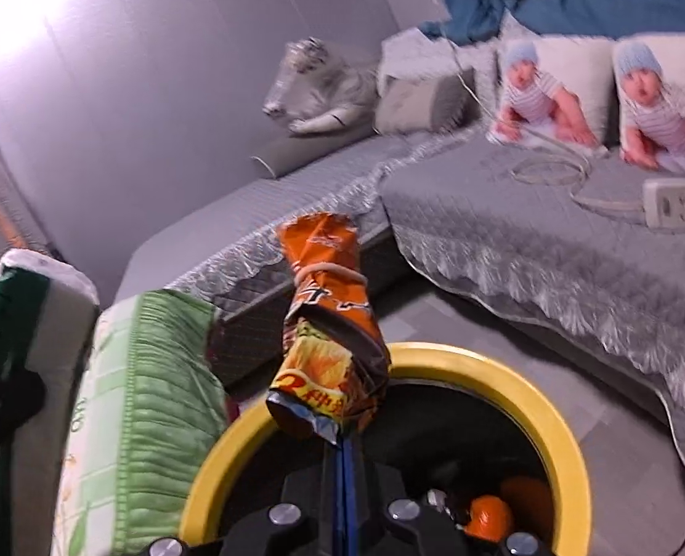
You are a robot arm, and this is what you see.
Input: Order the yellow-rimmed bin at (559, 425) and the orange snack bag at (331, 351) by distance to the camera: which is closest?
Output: the orange snack bag
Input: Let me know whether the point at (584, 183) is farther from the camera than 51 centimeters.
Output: yes
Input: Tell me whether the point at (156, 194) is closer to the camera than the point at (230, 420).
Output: no
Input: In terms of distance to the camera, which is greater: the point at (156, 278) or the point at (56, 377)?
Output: the point at (156, 278)
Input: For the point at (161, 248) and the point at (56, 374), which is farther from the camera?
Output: the point at (161, 248)
